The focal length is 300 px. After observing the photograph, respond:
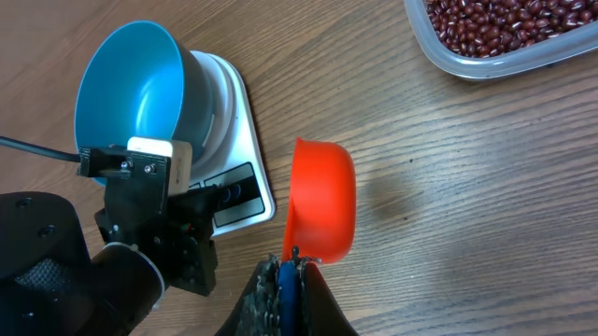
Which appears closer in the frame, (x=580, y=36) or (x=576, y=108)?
(x=580, y=36)

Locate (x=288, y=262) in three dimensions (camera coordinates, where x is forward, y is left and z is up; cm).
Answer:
(8.6, 0.2, -2.7)

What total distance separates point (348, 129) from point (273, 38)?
0.15 metres

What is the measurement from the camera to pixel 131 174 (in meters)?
0.21

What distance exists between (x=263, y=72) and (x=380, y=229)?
0.21 metres

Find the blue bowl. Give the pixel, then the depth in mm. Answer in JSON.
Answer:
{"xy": [132, 93], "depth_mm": 360}

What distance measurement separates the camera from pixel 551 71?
0.23 meters

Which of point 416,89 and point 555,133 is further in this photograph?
point 416,89

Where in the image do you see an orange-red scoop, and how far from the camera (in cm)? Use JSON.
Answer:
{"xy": [322, 200], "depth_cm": 12.8}

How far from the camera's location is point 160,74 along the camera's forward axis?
0.35m

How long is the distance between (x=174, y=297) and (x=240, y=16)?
360mm

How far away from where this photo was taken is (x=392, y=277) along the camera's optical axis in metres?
0.26

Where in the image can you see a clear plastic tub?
(467, 67)

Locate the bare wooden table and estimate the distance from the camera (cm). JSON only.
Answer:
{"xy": [448, 188], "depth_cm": 25.2}

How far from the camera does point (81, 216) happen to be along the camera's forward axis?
0.48 meters

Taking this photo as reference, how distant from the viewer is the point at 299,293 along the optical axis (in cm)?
7.4

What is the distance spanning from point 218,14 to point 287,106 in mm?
175

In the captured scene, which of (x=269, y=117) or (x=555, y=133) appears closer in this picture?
(x=555, y=133)

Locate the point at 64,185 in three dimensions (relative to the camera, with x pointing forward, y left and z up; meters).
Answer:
(0.515, 0.397, -0.032)

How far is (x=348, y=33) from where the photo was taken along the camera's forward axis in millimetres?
309

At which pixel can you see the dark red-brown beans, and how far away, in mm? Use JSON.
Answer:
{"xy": [495, 21], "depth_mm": 211}

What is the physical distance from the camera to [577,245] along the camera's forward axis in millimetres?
212
